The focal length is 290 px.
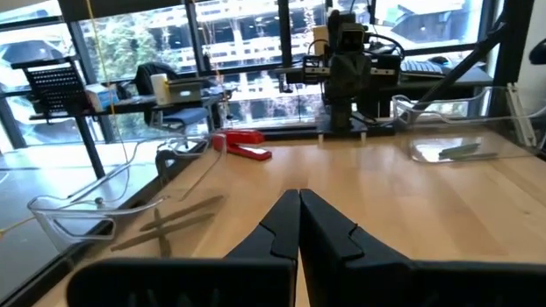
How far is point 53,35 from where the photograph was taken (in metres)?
3.159

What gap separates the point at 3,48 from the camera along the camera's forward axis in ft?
10.698

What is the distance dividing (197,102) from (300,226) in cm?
210.8

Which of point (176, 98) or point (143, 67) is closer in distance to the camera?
point (176, 98)

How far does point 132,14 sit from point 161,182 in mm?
3050

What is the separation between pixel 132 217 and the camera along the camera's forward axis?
475mm

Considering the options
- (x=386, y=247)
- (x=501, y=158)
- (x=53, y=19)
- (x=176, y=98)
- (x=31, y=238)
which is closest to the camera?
(x=386, y=247)

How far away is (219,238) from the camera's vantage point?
399 mm

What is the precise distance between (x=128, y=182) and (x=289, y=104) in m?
2.584

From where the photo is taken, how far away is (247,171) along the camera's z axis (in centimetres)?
61.1

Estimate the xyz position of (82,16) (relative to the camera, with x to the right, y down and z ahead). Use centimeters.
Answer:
(-199.1, -143.1, 293.4)

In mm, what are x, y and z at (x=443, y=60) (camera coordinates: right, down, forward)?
(770, -417, 1273)

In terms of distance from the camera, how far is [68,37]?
10.335 feet

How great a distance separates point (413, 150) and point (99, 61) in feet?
11.563

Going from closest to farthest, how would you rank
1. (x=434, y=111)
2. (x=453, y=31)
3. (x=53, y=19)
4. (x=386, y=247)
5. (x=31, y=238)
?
(x=386, y=247) → (x=31, y=238) → (x=434, y=111) → (x=453, y=31) → (x=53, y=19)

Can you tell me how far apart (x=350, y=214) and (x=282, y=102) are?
2720 millimetres

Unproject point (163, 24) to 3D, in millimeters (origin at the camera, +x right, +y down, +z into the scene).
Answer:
(-1138, -1338, 2944)

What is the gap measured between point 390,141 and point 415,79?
495mm

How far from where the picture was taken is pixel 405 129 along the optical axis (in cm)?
62.7

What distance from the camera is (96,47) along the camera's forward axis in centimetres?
309.0

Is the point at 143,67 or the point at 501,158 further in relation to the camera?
the point at 143,67

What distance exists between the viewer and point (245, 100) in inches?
121.80
